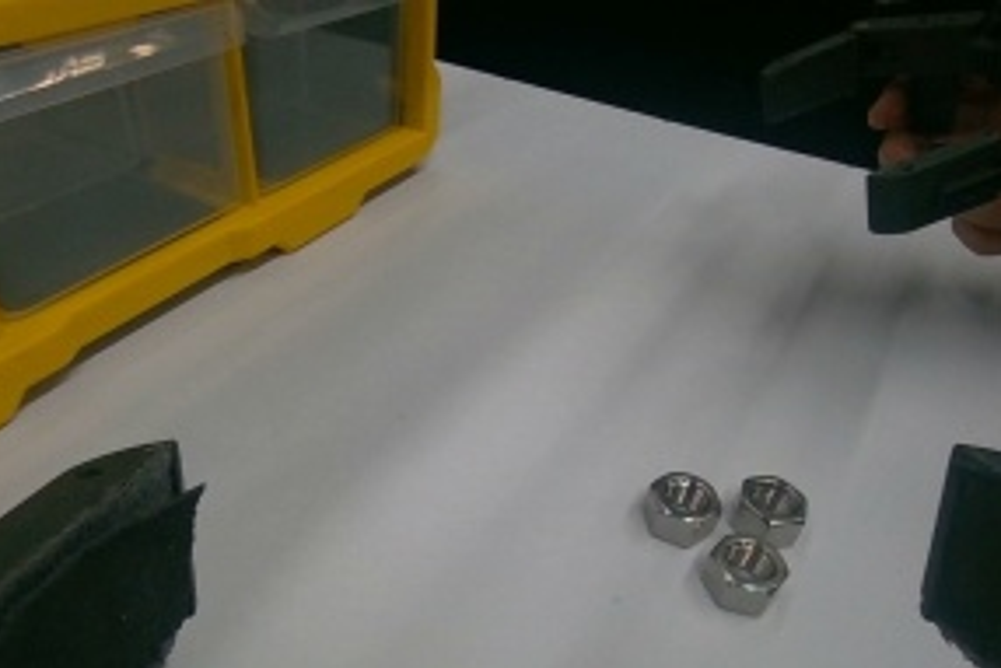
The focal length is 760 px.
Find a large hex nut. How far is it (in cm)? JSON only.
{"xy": [771, 508], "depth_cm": 24.2}
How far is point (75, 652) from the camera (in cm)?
6.8
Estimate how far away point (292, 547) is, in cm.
22.7
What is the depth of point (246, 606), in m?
0.210
